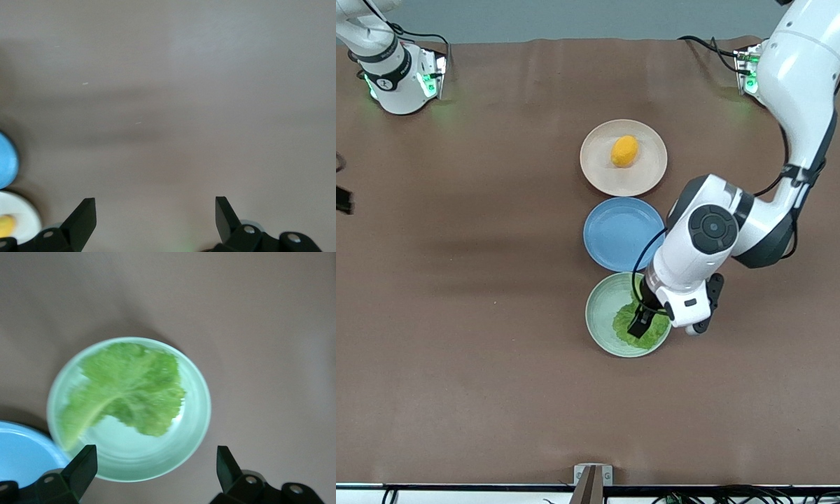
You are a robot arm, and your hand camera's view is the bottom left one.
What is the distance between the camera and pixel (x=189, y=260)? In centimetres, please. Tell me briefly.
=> The camera is separated from pixel (x=189, y=260) by 24.2 centimetres.
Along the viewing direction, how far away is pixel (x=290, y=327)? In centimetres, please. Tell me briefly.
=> Pixel (x=290, y=327) sits 28.9 centimetres from the camera.
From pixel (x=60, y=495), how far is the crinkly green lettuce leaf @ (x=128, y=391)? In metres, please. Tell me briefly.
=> Pixel (x=60, y=495) and the crinkly green lettuce leaf @ (x=128, y=391) sit about 0.168 metres from each other.
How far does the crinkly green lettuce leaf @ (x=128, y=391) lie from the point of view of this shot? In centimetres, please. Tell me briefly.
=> The crinkly green lettuce leaf @ (x=128, y=391) is at a depth of 25.3 centimetres.
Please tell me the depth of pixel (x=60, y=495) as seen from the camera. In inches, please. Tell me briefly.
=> Pixel (x=60, y=495) has a depth from the camera of 3.5 inches.
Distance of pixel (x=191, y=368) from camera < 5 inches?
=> no
